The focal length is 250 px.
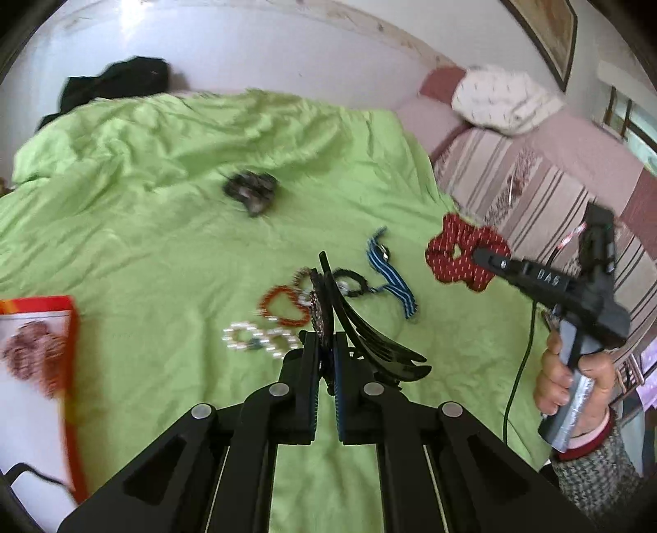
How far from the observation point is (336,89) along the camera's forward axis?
2.343 ft

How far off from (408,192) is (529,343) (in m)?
0.433

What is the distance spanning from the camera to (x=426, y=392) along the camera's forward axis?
246mm

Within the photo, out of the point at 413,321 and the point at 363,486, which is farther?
the point at 413,321

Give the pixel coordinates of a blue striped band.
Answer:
[391,279]

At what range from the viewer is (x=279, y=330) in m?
0.261

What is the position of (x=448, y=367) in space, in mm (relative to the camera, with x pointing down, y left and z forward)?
(119, -155, 280)

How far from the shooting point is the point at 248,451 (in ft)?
0.168

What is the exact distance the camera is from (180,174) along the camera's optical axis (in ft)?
1.354

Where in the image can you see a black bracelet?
(349, 281)

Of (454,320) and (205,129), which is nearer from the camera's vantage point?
(454,320)

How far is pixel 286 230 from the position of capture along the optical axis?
1.329 feet

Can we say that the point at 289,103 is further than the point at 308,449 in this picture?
Yes

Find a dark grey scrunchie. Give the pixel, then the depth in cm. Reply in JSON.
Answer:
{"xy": [252, 192], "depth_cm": 39.7}

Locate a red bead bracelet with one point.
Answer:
(283,308)

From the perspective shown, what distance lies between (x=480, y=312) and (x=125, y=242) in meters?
0.580

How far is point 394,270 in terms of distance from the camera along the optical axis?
0.380 metres

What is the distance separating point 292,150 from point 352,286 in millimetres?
340

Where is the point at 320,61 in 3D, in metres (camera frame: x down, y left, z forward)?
(-0.709, 0.021, 0.616)

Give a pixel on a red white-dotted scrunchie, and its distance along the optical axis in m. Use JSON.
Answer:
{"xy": [451, 250], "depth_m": 0.255}

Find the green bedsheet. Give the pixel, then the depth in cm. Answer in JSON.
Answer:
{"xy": [164, 245], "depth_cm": 29.8}

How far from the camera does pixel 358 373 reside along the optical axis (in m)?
0.091

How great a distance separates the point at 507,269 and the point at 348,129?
521 millimetres
